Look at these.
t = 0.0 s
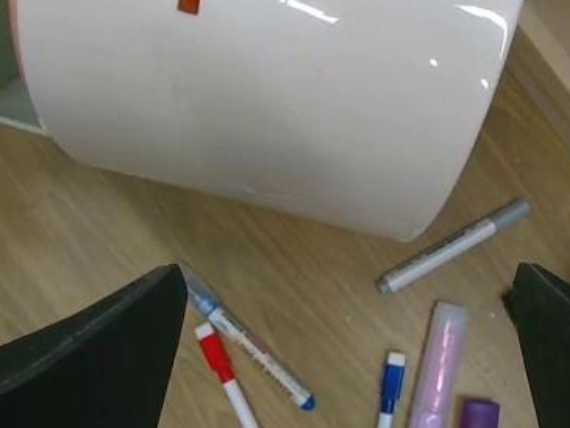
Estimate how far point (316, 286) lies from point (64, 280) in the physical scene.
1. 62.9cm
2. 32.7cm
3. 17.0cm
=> 3. 17.0cm
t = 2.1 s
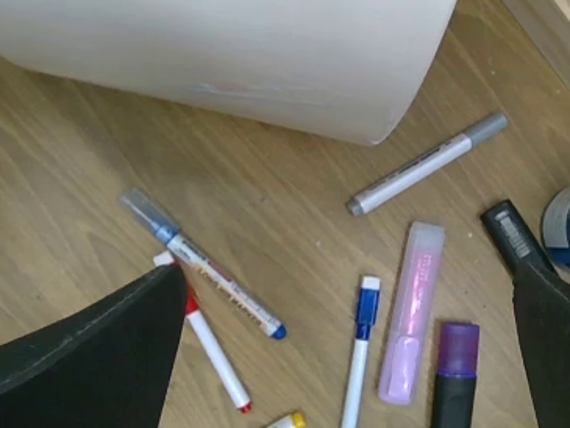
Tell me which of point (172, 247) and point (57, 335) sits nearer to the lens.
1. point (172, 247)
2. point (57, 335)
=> 2. point (57, 335)
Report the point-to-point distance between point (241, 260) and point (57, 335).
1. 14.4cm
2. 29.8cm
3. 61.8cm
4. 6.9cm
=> 2. 29.8cm
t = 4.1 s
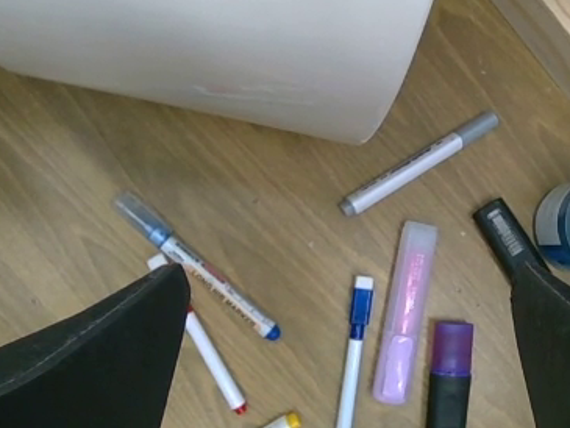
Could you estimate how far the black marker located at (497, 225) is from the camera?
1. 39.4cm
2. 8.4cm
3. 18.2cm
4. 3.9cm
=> 1. 39.4cm
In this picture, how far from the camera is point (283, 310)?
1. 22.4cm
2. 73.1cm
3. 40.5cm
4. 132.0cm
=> 3. 40.5cm
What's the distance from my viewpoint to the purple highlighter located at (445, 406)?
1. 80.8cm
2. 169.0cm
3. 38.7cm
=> 3. 38.7cm
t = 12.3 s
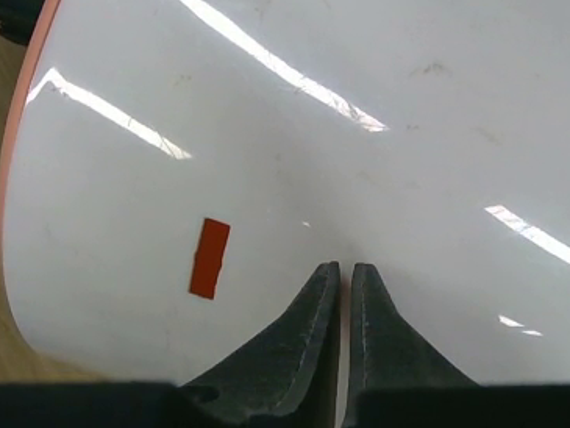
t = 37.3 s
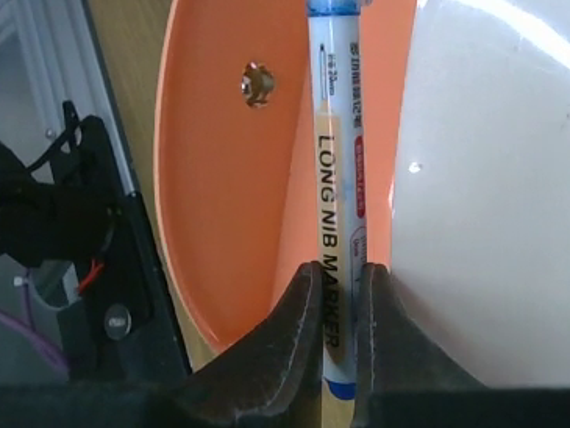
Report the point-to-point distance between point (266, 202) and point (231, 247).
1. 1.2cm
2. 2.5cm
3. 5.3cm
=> 2. 2.5cm
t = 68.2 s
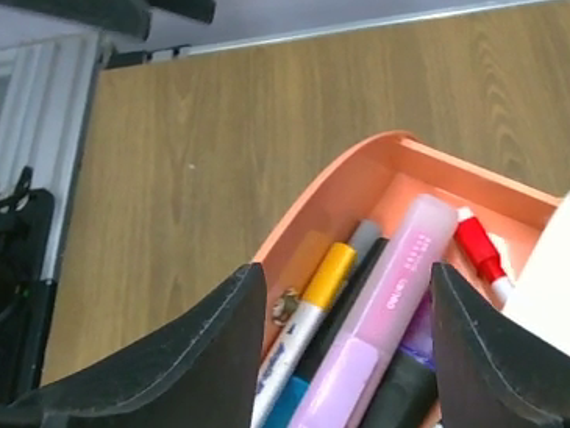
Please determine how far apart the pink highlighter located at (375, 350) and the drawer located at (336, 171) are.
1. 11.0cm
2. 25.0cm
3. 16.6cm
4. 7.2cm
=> 4. 7.2cm
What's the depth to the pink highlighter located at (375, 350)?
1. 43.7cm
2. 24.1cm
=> 2. 24.1cm
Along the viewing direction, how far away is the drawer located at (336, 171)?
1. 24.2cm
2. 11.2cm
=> 1. 24.2cm
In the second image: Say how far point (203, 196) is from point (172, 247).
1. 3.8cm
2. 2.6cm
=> 1. 3.8cm
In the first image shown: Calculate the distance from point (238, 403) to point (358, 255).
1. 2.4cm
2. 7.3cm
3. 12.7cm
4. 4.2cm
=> 3. 12.7cm
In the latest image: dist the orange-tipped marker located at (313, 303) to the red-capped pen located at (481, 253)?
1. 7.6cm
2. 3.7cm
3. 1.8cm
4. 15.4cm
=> 1. 7.6cm
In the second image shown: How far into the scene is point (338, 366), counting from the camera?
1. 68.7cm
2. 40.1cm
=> 2. 40.1cm
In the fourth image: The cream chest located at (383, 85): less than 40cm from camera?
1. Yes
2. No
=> 1. Yes
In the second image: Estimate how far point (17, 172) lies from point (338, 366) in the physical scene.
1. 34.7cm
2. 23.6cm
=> 2. 23.6cm
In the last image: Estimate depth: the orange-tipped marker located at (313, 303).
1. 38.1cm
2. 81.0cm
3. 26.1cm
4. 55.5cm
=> 3. 26.1cm
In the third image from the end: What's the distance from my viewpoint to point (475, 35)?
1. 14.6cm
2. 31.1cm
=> 1. 14.6cm
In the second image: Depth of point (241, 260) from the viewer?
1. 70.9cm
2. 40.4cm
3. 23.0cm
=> 2. 40.4cm
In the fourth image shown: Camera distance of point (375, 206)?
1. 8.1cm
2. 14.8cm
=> 2. 14.8cm
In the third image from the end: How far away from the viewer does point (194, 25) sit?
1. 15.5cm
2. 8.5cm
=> 1. 15.5cm
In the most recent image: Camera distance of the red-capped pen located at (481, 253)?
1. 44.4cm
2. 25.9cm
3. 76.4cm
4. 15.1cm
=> 2. 25.9cm
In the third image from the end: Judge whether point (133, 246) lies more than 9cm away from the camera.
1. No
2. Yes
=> 2. Yes
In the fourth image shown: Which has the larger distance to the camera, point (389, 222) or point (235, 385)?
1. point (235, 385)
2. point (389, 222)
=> 2. point (389, 222)
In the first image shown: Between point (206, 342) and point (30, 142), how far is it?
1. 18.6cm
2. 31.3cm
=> 1. 18.6cm
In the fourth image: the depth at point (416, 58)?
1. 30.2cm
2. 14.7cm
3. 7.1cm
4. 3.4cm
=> 2. 14.7cm
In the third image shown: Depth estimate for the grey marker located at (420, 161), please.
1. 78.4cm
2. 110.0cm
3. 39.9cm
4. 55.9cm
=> 3. 39.9cm
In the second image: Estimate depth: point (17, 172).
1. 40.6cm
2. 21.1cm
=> 1. 40.6cm
